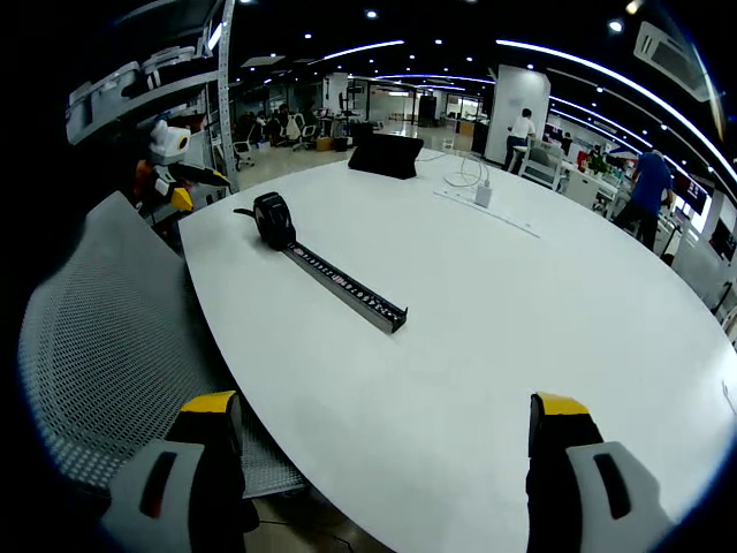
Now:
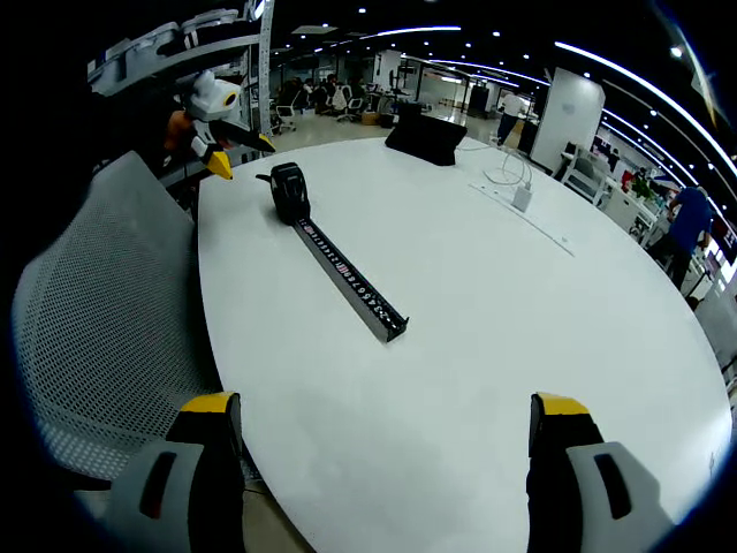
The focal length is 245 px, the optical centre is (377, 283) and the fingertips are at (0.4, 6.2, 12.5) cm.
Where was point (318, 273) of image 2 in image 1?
[314, 287]
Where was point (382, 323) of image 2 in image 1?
[385, 317]
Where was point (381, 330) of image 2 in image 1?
[385, 323]
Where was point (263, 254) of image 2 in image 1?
[258, 278]
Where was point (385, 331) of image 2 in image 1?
[389, 324]
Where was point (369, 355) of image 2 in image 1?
[374, 349]
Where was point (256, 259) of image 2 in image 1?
[254, 283]
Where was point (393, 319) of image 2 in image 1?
[394, 313]
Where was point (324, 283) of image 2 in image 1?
[322, 295]
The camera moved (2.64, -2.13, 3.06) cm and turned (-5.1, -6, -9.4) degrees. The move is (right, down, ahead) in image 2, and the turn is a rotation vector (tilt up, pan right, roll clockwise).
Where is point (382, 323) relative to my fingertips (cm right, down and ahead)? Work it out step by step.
In image 1: (385, 317)
Lens distortion: small
Corrected for the turn = (385, 317) rotated by (5.1, 6, 9.4) degrees = (407, 298)
Shift in x = 407 − 382 = 25 px
Pixels from centre = 407 − 377 = 30 px
Depth = (focal length × move right − pixels from centre × move ahead) ÷ shift = (245 × 2.64 − 30 × 3.06) ÷ 25 = (646.8 − 91.8) ÷ 25 = 555 ÷ 25 = 22.2 cm
Right of the camera = (x − centre x) × depth ÷ focal length = (382 − 377) × 22.2 ÷ 245 = 0.5 cm
Down from the camera = (y − centre y) × depth ÷ focal length = (323 − 283) × 22.2 ÷ 245 = 3.6 cm
Offset = (right, down, depth) − fingertips = (0.5, 3.6, 22.2) − (0.4, 6.2, 12.5) = (0.1, -2.6, 9.7) cm
Is that point where the fingertips would close? no
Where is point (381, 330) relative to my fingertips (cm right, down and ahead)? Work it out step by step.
In image 1: (385, 323)
Lens distortion: small
Corrected for the turn = (385, 323) rotated by (5.1, 6, 9.4) degrees = (406, 304)
Shift in y = 304 − 330 = -26 px
Pixels from centre = 304 − 283 = 21 px
Depth = (focal length × move down − pixels from centre × move ahead) ÷ shift = (245 × (-2.13) − 21 × 3.06) ÷ (-26) = (-521.85 − 64.26) ÷ (-26) = -586.11 ÷ (-26) = 22.5 cm
Right of the camera = (x − centre x) × depth ÷ focal length = (381 − 377) × 22.5 ÷ 245 = 0.4 cm
Down from the camera = (y − centre y) × depth ÷ focal length = (330 − 283) × 22.5 ÷ 245 = 4.3 cm
Offset = (right, down, depth) − fingertips = (0.4, 4.3, 22.5) − (0.4, 6.2, 12.5) = (0.0, -1.9, 10.0) cm
Is that point where the fingertips would close? no
